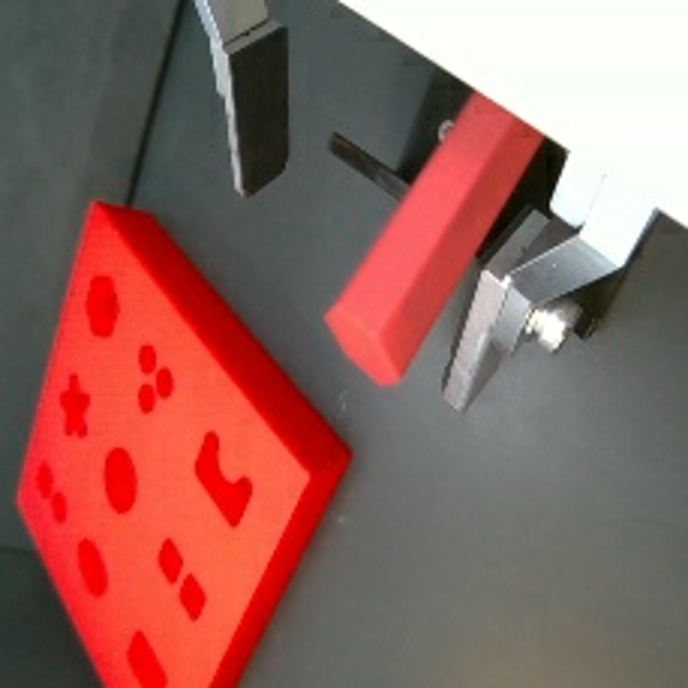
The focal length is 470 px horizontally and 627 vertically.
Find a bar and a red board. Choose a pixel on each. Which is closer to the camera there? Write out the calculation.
Bar: pixel (428, 241), depth ~ 16.2 cm
Red board: pixel (157, 467), depth ~ 31.6 cm
Compare the depths: 16.2 < 31.6
Closer to the camera: bar
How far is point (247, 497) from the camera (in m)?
0.300
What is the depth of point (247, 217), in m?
0.330
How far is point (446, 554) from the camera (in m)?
0.264
